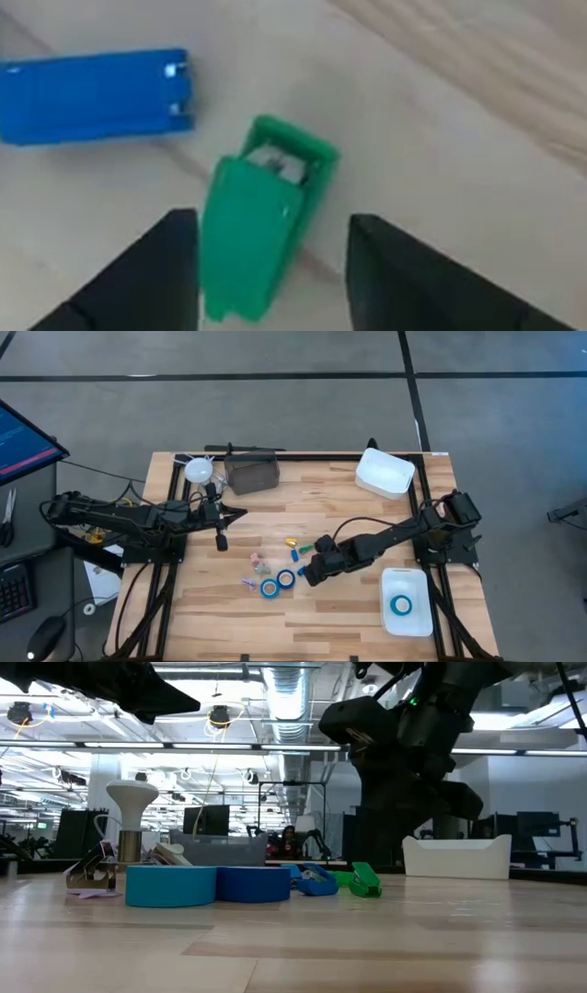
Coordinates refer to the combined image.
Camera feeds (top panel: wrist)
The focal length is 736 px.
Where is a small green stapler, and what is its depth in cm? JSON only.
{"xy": [257, 214], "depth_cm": 13.1}
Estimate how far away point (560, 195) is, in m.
0.137
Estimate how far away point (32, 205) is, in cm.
17.3
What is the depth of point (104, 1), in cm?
16.6
